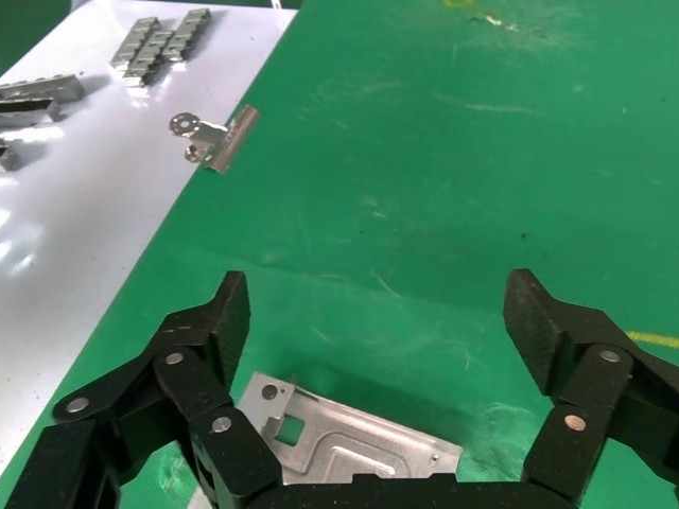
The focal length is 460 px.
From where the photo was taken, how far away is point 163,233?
0.324 meters

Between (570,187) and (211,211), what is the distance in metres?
0.253

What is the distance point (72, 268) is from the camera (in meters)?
0.444

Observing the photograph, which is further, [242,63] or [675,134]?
[242,63]

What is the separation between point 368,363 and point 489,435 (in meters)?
0.073

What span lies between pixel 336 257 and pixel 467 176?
11.4cm

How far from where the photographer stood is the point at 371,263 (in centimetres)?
29.7

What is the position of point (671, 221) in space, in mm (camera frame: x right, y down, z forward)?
(215, -22, 296)

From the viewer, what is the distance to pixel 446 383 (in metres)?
0.249

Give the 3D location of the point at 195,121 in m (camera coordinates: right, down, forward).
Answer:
(-0.119, -0.110, 0.383)

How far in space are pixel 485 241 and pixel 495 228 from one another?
1.3cm

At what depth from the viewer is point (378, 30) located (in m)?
0.448

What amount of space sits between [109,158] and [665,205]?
1.758 feet

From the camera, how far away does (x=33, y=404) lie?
1.217 ft

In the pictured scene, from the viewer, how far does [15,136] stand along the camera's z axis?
56.9cm

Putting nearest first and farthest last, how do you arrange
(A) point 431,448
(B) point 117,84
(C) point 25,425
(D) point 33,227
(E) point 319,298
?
(A) point 431,448 → (E) point 319,298 → (C) point 25,425 → (D) point 33,227 → (B) point 117,84

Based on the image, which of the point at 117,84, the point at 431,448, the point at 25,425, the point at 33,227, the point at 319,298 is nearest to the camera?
the point at 431,448

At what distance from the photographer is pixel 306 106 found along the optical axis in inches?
15.41

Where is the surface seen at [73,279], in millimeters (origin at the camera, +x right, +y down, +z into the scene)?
(-252, 24, 437)

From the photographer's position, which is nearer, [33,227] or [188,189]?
[188,189]

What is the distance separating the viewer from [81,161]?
0.530 meters

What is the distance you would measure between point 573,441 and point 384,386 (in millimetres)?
175

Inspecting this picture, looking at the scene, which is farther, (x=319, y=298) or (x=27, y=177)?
(x=27, y=177)
